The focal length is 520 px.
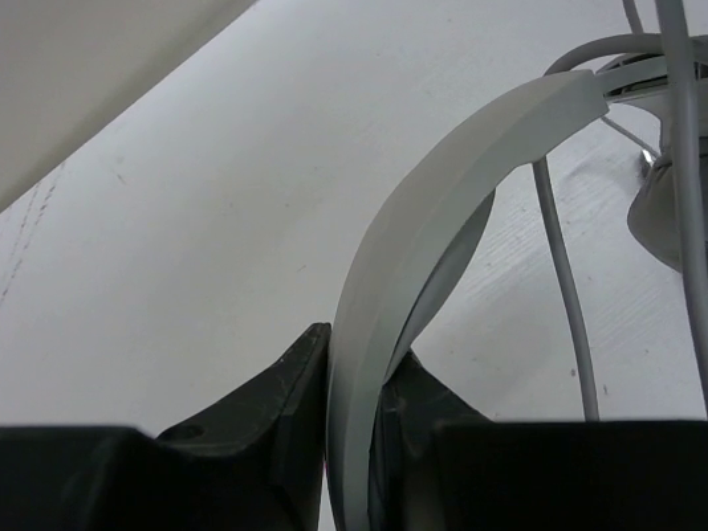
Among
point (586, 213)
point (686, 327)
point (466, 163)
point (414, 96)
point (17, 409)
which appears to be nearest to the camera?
point (466, 163)

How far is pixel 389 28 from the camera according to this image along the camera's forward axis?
1.690 feet

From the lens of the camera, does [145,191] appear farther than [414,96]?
Yes

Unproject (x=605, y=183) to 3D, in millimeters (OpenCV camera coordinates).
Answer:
(215, -70, 432)

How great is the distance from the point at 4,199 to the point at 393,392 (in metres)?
0.635

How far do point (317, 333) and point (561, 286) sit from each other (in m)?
0.339

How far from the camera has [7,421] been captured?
53.1 centimetres

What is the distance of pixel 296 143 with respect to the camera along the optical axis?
51.4cm

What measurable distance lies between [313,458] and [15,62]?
52.9 cm

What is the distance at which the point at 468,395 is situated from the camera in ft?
1.396

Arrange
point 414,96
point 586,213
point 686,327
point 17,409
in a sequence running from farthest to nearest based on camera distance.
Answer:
point 17,409, point 414,96, point 586,213, point 686,327

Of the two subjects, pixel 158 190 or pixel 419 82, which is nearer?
pixel 419 82

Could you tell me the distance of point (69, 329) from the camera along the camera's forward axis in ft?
1.754

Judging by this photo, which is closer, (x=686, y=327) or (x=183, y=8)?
(x=686, y=327)

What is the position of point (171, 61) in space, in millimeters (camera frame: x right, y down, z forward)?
(-195, -218, 570)

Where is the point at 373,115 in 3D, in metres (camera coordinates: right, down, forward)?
(0.019, -0.143, 0.499)

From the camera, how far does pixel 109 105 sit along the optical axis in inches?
22.42

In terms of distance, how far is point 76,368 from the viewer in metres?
0.524

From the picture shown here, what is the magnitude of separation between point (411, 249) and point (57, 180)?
0.594m

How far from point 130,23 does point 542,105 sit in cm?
53.4

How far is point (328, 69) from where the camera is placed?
20.57 inches

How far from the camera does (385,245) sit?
10.0 cm
